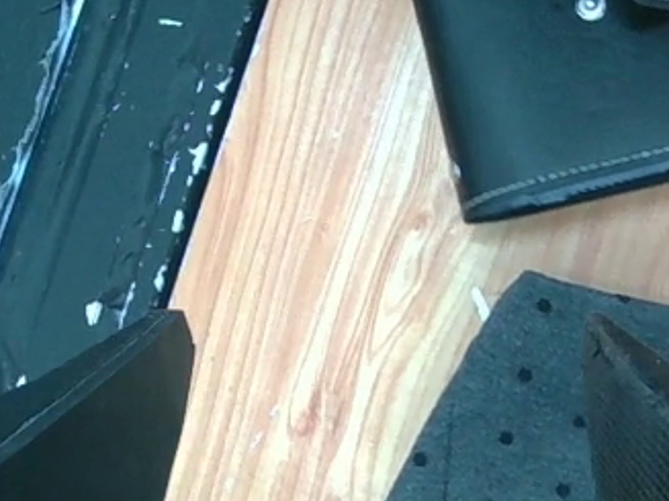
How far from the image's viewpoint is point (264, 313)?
294mm

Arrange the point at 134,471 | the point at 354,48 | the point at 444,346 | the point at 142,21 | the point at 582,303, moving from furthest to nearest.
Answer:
the point at 142,21
the point at 354,48
the point at 444,346
the point at 582,303
the point at 134,471

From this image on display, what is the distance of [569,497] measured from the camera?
0.833 feet

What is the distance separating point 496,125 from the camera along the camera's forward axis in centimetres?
25.9

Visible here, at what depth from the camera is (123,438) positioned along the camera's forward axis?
0.124 metres

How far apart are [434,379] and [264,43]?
0.129 m

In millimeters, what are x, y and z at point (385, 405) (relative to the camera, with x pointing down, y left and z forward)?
(49, -17, 280)

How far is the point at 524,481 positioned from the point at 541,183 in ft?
0.290

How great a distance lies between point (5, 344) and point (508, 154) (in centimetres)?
18.6

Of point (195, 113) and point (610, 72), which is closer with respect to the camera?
point (610, 72)

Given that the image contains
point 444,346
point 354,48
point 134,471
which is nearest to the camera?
point 134,471

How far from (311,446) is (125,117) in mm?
132

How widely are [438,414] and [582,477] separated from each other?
0.150 ft

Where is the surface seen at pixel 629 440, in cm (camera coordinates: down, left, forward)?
(2.5, -3.9, 11.4)

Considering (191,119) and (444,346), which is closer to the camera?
(444,346)

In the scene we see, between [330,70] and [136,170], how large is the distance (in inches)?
3.01

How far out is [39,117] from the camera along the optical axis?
0.321 m

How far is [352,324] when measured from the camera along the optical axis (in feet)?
0.938

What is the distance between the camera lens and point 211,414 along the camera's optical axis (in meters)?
0.295

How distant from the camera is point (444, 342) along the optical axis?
10.93 inches

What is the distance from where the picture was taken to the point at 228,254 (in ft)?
0.985

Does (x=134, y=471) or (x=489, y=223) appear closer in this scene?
(x=134, y=471)

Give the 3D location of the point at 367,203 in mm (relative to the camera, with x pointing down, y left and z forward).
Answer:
(-16, -11, 290)
